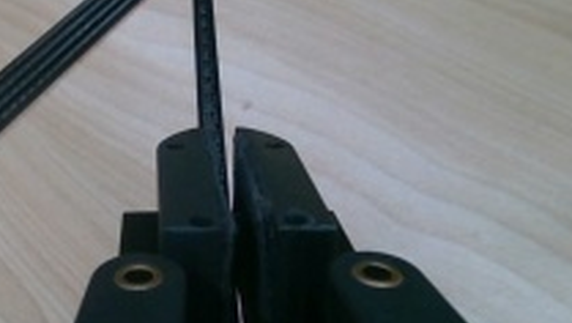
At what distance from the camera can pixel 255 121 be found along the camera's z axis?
0.23m

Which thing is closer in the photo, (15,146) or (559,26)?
(15,146)

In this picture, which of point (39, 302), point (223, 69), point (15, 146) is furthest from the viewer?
point (223, 69)

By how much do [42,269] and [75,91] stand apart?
7.5 cm

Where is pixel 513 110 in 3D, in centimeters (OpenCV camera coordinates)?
(8.1, -1.9, 23.8)

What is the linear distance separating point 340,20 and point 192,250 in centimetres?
19.7

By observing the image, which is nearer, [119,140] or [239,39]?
[119,140]

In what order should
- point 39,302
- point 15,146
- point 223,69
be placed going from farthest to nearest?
point 223,69, point 15,146, point 39,302

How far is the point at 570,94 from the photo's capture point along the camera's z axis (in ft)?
0.80

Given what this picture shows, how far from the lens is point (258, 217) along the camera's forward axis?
0.08 meters

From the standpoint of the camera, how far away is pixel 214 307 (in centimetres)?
7.6

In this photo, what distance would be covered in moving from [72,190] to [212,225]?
0.15m

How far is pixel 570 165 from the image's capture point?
229mm

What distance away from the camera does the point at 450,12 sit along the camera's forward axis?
0.26m

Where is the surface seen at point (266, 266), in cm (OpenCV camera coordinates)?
(-0.3, 1.3, 7.6)

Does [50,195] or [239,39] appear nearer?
[50,195]

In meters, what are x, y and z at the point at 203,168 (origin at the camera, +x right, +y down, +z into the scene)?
(-0.013, 0.001, 0.090)

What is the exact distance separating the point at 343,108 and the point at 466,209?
2.20 inches

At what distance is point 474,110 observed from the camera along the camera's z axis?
0.24 metres

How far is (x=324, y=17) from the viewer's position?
255 millimetres

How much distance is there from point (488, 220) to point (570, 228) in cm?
2.5

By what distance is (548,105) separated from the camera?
24.0cm

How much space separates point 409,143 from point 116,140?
0.357 feet
